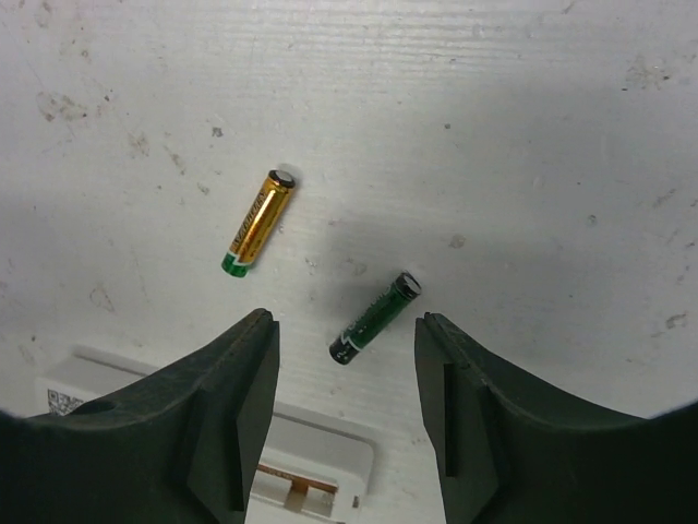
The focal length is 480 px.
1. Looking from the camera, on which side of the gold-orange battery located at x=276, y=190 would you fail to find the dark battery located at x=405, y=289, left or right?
left
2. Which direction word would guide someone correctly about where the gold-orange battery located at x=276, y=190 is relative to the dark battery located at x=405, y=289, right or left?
left
